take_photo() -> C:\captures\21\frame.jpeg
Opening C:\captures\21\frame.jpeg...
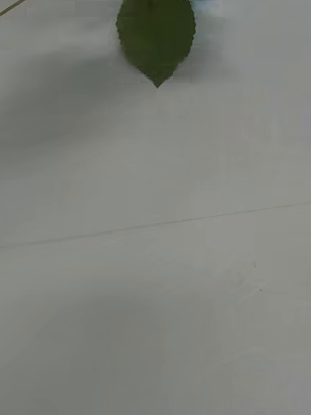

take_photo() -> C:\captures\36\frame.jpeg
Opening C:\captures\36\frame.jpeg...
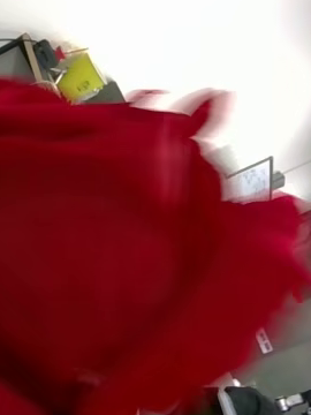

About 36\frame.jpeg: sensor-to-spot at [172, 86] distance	2697 millimetres.
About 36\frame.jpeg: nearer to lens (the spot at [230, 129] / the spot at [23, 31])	The spot at [23, 31].
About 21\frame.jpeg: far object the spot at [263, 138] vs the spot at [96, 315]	The spot at [263, 138].
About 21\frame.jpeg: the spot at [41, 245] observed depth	359 millimetres.
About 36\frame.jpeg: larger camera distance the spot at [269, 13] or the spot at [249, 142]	The spot at [249, 142].
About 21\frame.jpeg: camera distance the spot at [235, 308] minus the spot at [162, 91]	-112 millimetres.
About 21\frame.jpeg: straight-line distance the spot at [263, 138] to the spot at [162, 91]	117 millimetres.
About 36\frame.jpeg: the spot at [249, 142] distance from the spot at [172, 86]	1088 millimetres.
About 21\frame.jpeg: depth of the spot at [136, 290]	329 millimetres.
